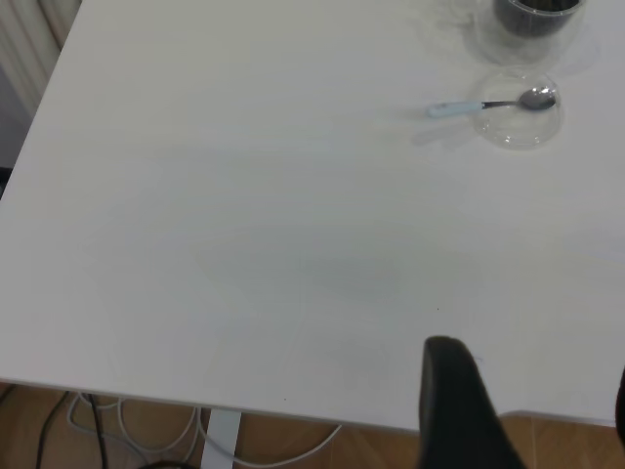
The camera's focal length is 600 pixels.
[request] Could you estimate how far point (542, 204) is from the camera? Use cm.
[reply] Estimated at 53.1 centimetres.
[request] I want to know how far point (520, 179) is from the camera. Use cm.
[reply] Somewhere near 54.2 centimetres.
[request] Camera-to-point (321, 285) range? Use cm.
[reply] Around 49.6 centimetres.
